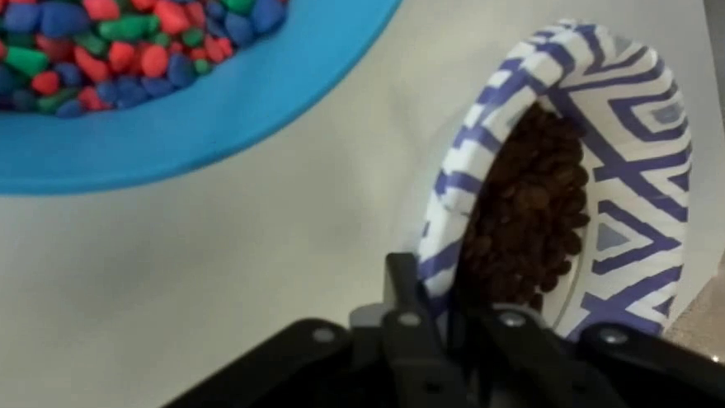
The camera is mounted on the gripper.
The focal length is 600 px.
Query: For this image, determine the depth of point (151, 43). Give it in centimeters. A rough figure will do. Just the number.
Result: 14
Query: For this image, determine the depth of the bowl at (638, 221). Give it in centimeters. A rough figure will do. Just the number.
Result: 24
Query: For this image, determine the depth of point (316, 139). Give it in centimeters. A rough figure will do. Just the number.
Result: 21
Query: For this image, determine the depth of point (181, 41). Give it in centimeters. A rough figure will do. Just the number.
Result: 14
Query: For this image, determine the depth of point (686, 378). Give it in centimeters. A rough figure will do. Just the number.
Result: 11
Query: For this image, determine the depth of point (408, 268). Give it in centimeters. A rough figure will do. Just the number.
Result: 16
